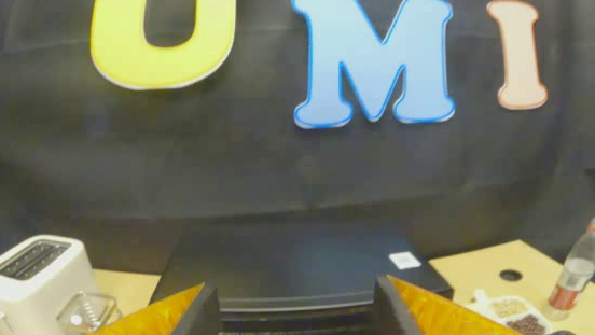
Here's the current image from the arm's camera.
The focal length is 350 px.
**Would point (460, 89) be more than 100 cm from the camera in this shot? (yes/no)**
No

**What distance is point (238, 310) from the camera at, in centimeters? Just the number.**
32.1

**what depth is point (289, 190) at
[centimeters] Just the number.**
66.0

**Give me the range from the camera to point (14, 268). [centimeters] Just the number.**
37.1

**Is point (224, 251) less than 30 cm out from the lens? (yes/no)**
No

